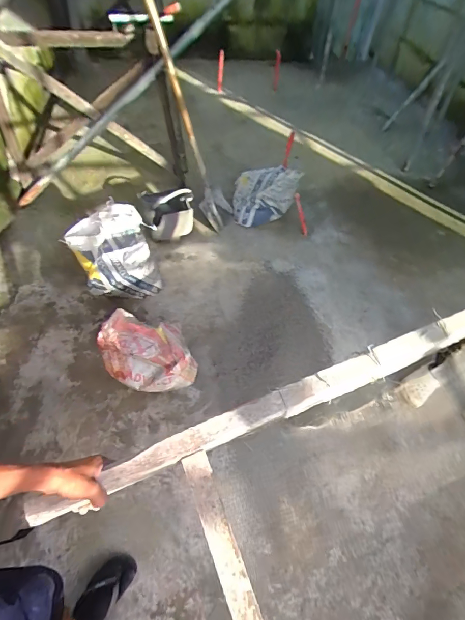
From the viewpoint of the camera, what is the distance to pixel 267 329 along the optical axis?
67.71 inches

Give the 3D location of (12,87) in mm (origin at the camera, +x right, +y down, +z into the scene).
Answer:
(-1305, -1320, 2077)

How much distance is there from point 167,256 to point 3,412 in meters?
1.078

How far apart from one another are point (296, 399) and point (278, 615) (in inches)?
34.73

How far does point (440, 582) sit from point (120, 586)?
1024mm

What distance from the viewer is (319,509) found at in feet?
4.143

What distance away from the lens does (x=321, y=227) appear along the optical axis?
7.527ft

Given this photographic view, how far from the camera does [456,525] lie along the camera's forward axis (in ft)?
4.141

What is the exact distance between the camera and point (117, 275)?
5.315 feet

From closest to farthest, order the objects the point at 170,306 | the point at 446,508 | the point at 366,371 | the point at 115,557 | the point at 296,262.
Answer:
the point at 366,371 < the point at 115,557 < the point at 446,508 < the point at 170,306 < the point at 296,262

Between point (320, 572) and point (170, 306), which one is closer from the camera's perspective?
point (320, 572)

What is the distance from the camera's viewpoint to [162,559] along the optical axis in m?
1.139

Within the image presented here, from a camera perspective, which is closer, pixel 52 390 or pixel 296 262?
pixel 52 390

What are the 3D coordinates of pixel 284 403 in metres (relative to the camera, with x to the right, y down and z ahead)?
(0.097, 0.175, 0.655)

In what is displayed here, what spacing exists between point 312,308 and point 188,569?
3.974 feet

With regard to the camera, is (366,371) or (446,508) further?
(446,508)

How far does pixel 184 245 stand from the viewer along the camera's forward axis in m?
2.040

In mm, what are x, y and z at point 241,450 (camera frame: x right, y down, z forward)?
(36, 536, 1337)

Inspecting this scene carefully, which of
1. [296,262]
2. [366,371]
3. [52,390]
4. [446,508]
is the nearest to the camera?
[366,371]

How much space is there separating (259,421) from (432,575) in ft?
3.409

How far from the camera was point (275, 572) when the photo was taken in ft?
3.747

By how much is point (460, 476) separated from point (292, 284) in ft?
3.636

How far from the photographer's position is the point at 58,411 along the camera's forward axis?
4.696ft
